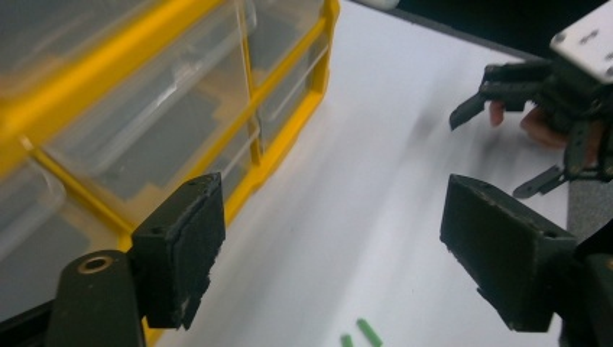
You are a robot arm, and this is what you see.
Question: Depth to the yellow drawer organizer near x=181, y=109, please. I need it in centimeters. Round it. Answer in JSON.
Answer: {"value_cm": 16}

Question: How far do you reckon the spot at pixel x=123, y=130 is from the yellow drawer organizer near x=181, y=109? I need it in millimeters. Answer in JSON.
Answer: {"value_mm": 40}

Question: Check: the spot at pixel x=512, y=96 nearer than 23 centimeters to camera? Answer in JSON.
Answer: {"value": false}

